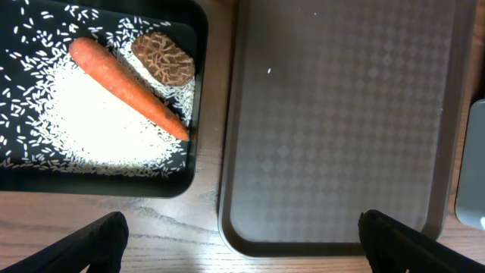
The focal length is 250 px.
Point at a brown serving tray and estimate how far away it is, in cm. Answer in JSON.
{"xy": [351, 65], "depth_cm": 29.8}
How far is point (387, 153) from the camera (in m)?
0.32
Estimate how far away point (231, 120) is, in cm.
27.5
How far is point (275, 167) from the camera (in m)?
0.29
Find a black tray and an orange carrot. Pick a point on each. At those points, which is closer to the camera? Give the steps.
Black tray: pixel (88, 185), depth ≈ 24.7 cm
Orange carrot: pixel (95, 60), depth ≈ 22.1 cm
Comparison: 22.1 < 24.7
Answer: orange carrot
